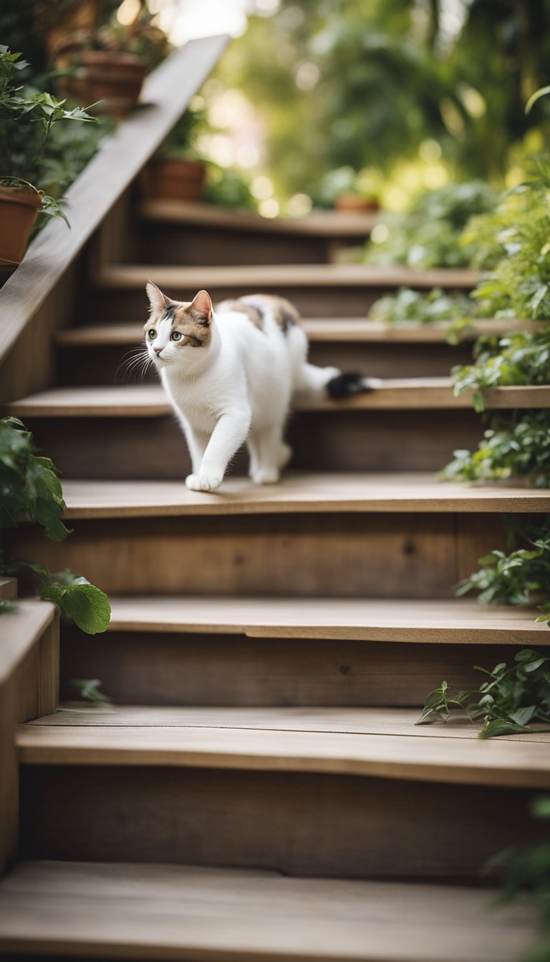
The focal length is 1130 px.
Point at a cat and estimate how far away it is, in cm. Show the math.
Location: (235, 379)
Opposite edges: (150, 281), (289, 460)
Size in pixels = √((289 − 150)² + (460 − 281)²) = 227 px
Physical size ≈ 40.3 cm
Depth = focal length × physical size / size in pixels = 1130 × 40.3 / 227 = 200.6 cm
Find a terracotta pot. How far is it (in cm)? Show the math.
Location: (113, 80)
Opposite edges: (88, 50), (134, 105)
Size in pixels = √((134 − 88)² + (105 − 50)²) = 72 px
Physical size ≈ 17.2 cm
Depth = focal length × physical size / size in pixels = 1130 × 17.2 / 72 = 269.9 cm
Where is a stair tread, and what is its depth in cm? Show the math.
Location: (313, 333)
Opposite edges: (55, 337), (533, 325)
Size in pixels = √((533 − 55)² + (337 − 325)²) = 478 px
Physical size ≈ 98.2 cm
Depth = focal length × physical size / size in pixels = 1130 × 98.2 / 478 = 232.1 cm
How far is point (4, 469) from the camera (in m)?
1.677
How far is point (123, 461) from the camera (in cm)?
221.9
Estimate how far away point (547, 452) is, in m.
1.961
